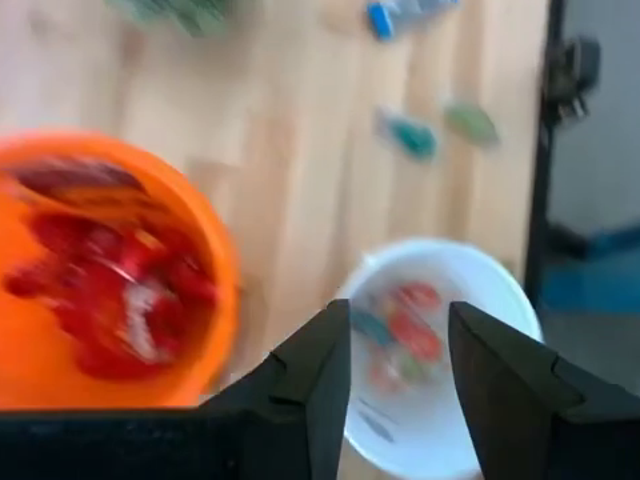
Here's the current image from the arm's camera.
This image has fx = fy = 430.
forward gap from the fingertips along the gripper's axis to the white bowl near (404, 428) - 15.3 cm
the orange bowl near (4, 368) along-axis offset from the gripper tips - 11.2 cm
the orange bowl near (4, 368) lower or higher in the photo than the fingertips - lower
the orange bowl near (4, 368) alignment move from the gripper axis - left by 21.9 cm; down by 9.8 cm
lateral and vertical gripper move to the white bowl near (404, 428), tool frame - right by 2.0 cm; down by 17.9 cm
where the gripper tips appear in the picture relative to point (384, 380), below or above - above
